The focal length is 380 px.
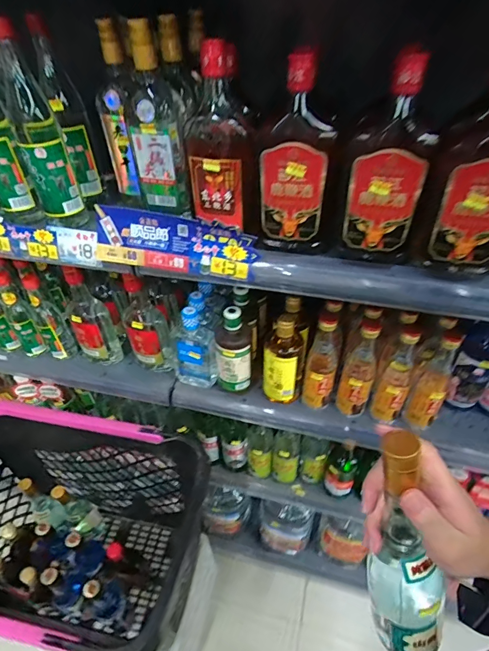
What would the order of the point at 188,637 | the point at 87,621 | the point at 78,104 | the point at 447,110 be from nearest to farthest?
the point at 447,110, the point at 78,104, the point at 87,621, the point at 188,637

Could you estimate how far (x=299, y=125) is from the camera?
437 millimetres

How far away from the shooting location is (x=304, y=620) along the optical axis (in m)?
1.144

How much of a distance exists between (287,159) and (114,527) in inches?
42.38

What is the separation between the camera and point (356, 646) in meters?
1.105

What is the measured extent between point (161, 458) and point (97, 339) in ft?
1.000

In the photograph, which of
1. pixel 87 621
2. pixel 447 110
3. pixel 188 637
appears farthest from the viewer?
pixel 188 637

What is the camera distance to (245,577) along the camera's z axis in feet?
3.894

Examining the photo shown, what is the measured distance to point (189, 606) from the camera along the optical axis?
1122mm

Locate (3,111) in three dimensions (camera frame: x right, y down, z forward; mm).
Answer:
(-334, -297, 532)

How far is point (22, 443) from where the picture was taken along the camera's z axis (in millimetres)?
956

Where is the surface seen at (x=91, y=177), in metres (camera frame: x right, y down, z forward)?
(-0.253, -0.247, 0.638)

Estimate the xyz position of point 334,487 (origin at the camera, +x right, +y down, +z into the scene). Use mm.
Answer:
(212, 380, 904)

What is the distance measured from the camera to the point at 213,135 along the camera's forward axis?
45.8 centimetres

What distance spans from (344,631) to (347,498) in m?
0.527

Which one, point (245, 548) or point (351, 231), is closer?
point (351, 231)

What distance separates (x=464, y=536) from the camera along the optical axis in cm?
29.8

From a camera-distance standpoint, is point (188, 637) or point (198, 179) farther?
point (188, 637)

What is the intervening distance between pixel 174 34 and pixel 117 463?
848 mm

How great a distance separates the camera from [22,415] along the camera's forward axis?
84.4 cm

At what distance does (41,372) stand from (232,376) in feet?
1.519

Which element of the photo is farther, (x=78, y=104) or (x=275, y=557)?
(x=275, y=557)

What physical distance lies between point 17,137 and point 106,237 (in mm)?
179
